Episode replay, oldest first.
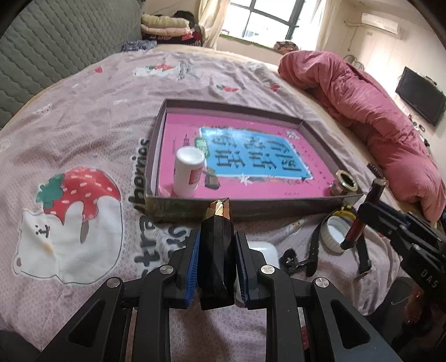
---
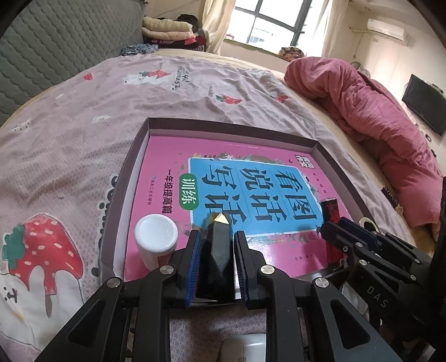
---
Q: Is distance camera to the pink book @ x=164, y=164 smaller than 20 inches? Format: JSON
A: {"result": true}
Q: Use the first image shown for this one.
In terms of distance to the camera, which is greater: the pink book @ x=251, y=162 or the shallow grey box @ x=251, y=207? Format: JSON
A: {"result": "pink book"}
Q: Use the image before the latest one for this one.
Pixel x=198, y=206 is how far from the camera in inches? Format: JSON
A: {"result_in": 6.0}
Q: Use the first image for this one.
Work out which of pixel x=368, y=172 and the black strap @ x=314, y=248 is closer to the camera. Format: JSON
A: {"result": "black strap @ x=314, y=248"}
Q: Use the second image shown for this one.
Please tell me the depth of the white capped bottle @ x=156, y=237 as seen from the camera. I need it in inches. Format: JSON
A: {"result_in": 3.7}
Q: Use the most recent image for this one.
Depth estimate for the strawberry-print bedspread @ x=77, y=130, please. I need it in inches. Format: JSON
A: {"result_in": 8.2}
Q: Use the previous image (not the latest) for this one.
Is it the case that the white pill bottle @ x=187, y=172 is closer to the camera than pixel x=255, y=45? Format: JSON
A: {"result": true}
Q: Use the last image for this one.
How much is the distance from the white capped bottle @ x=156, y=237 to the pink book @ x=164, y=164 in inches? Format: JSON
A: {"result_in": 5.0}
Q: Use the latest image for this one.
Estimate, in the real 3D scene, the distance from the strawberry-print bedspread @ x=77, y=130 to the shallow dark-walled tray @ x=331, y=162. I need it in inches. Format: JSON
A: {"result_in": 16.9}
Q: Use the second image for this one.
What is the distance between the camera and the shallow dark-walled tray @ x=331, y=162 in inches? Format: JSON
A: {"result_in": 10.7}
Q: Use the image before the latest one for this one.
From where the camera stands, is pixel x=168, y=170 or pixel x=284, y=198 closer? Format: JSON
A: {"result": "pixel x=284, y=198"}
